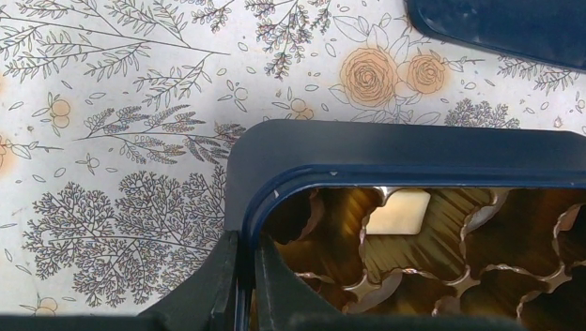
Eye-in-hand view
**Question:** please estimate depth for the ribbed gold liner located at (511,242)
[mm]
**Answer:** 195

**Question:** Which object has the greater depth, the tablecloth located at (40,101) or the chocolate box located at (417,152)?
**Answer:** tablecloth

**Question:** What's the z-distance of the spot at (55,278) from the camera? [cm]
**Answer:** 21.7

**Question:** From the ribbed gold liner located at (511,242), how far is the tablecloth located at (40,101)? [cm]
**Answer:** 25.8

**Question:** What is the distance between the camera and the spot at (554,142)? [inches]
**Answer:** 7.3

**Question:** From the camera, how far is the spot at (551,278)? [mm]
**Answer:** 184

